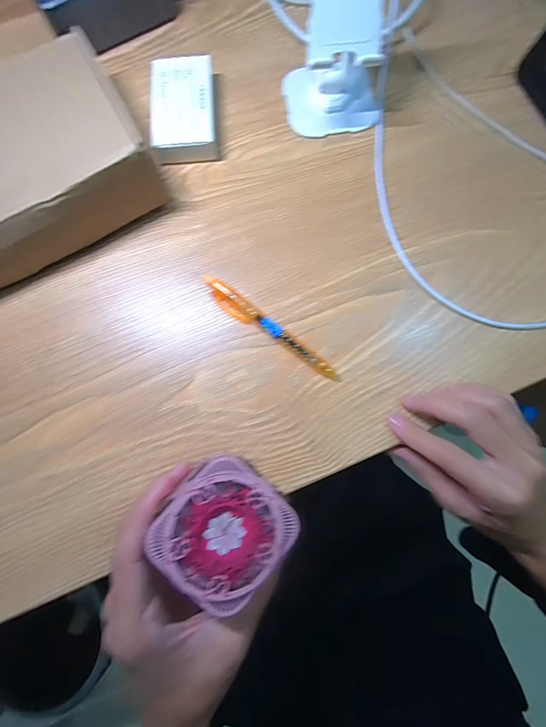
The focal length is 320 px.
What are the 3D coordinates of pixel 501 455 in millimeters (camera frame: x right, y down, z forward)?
(150, 60, 211)

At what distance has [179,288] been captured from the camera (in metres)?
0.284

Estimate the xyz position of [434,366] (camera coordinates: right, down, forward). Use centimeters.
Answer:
(13.5, 0.3, 26.7)

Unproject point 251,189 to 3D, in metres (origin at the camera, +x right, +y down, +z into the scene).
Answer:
(-0.020, -0.165, 0.305)

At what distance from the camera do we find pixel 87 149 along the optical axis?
29.4 centimetres

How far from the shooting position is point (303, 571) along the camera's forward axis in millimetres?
452

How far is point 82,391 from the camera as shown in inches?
10.42

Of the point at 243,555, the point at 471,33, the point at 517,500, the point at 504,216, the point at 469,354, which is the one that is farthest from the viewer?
the point at 471,33

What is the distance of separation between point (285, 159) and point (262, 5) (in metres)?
0.193

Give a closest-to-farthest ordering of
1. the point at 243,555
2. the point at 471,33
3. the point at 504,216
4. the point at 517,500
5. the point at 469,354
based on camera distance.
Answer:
the point at 243,555 → the point at 517,500 → the point at 469,354 → the point at 504,216 → the point at 471,33

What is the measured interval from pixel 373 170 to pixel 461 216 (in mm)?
93

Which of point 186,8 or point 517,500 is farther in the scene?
point 186,8

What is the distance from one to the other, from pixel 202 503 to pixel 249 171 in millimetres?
296

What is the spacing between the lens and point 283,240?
0.962ft

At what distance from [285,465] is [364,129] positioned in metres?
0.329

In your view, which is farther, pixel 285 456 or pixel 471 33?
pixel 471 33

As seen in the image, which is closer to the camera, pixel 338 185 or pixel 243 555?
pixel 243 555

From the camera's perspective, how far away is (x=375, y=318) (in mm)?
274

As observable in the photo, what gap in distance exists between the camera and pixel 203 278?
284 millimetres

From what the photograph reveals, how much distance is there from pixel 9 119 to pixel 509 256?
463mm

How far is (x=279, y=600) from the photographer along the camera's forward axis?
0.434m

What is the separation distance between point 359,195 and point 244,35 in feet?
0.745

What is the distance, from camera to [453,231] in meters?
0.295
